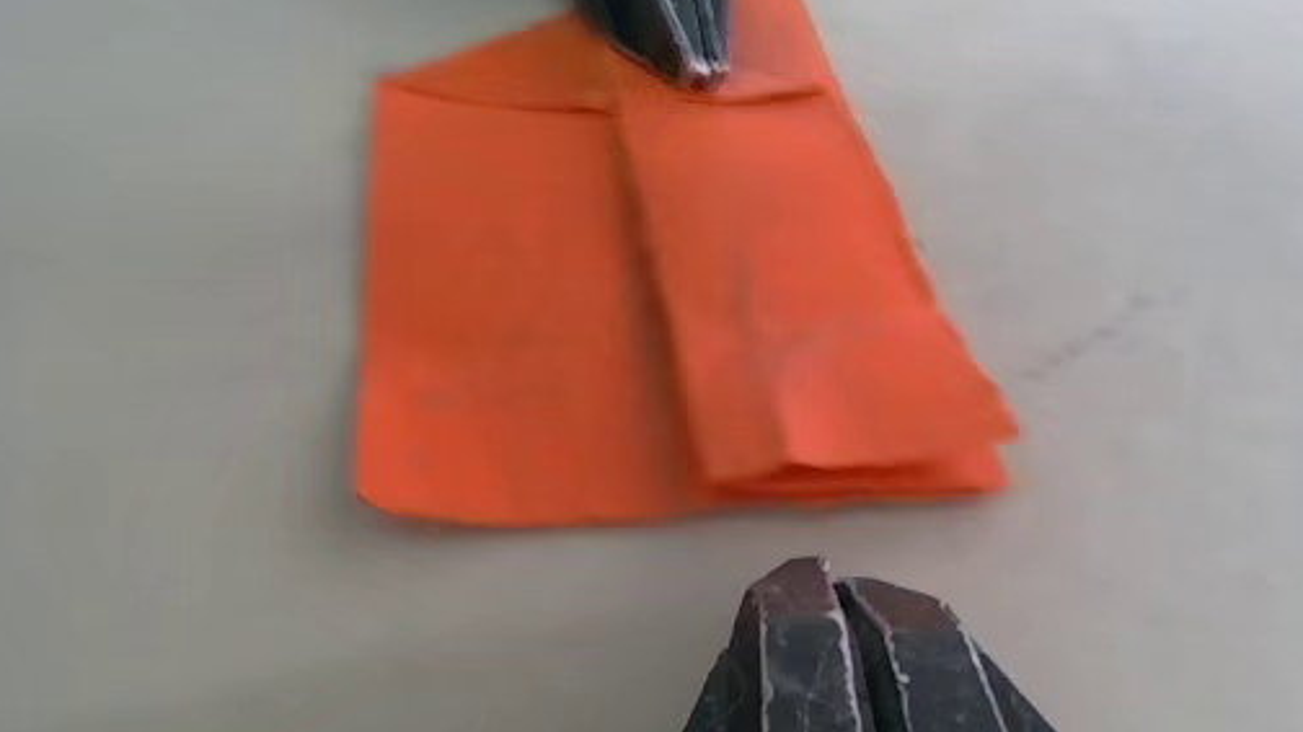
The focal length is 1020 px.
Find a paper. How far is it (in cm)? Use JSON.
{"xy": [639, 332], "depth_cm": 12.7}
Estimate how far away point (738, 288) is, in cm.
13.2
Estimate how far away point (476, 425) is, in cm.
11.6
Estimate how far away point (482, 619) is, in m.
0.10
